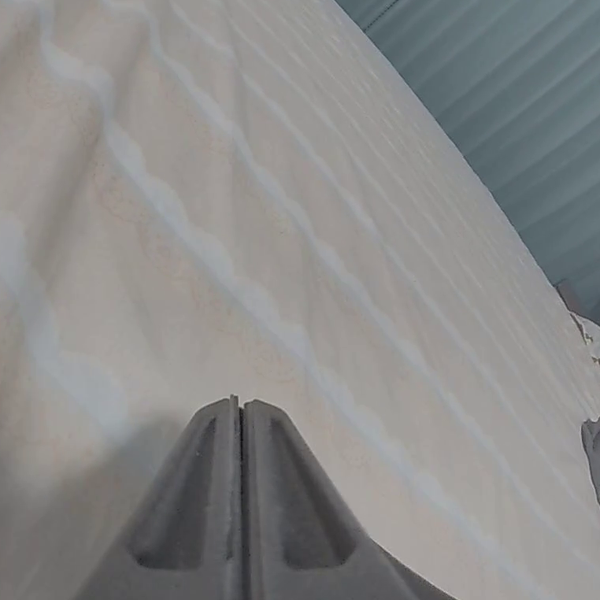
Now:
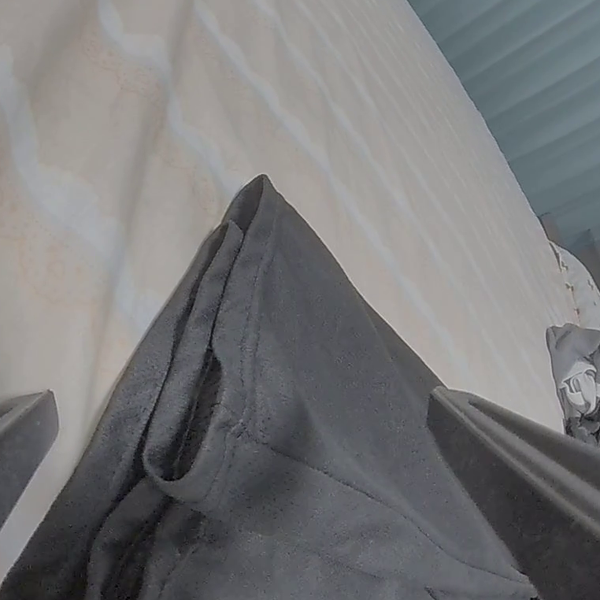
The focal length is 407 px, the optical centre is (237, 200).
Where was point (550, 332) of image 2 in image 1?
[586, 430]
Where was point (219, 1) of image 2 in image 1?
[149, 128]
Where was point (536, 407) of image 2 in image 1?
[575, 531]
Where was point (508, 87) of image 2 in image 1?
[513, 154]
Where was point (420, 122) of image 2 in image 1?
[428, 227]
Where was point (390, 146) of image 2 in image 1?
[394, 279]
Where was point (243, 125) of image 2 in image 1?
[167, 330]
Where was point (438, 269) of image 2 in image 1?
[459, 432]
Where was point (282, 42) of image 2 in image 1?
[244, 170]
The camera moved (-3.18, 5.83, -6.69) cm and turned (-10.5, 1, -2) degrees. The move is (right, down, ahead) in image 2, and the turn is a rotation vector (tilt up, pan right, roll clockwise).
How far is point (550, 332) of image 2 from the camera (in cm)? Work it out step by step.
Same point in image 1: (586, 430)
Lens distortion: too large to triangulate
Depth by eye ≈ 63.9 cm
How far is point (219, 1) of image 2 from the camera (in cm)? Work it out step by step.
Same point in image 1: (149, 128)
Lens distortion: too large to triangulate
Depth by eye ≈ 24.9 cm
